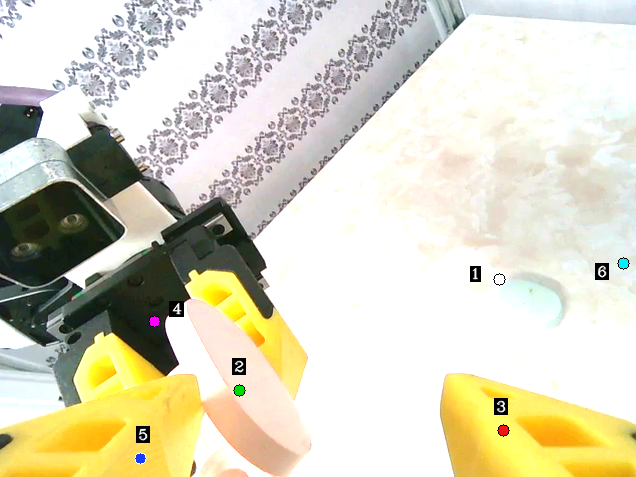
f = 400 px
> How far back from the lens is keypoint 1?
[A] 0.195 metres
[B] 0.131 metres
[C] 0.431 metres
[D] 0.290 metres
[C]
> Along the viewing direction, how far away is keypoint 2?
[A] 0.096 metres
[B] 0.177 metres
[A]
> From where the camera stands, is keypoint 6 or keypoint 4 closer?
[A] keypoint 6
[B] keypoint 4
[B]
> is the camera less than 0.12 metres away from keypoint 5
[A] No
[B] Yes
[B]
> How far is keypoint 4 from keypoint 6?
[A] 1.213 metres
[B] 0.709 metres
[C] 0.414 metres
[C]
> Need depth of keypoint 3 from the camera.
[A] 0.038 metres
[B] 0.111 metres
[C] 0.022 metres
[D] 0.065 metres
[D]
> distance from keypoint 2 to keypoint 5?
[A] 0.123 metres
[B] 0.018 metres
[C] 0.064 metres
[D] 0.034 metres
[D]
